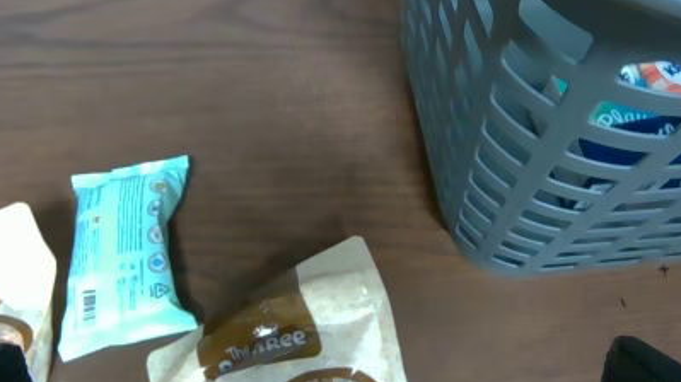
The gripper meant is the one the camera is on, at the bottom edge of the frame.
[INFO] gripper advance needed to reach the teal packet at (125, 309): 20 cm
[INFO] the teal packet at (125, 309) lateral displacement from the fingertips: left by 10 cm
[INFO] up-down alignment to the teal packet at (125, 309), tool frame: down by 14 cm
